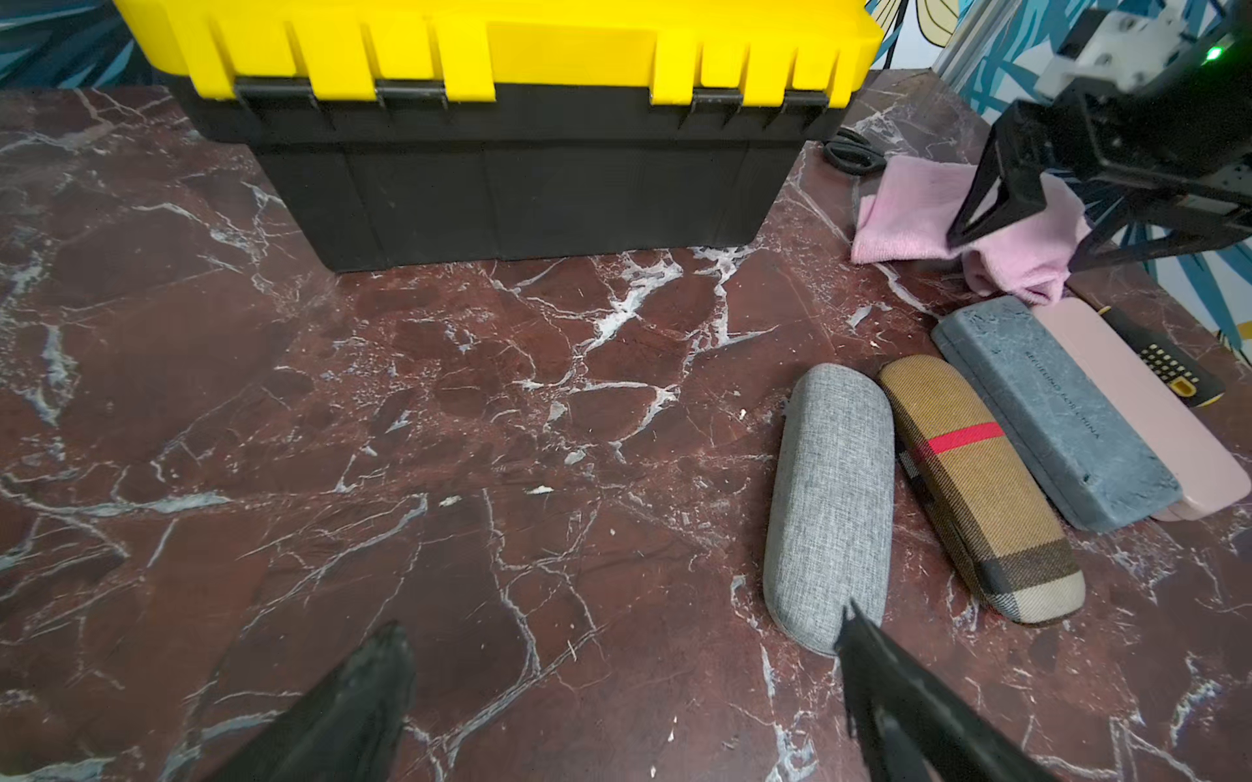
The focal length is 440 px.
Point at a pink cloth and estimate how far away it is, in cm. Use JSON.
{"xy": [1014, 262], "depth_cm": 34.5}
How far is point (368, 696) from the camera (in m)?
0.08
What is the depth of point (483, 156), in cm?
25.6
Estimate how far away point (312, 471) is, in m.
0.24
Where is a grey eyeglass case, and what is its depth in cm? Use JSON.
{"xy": [828, 541], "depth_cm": 22.8}
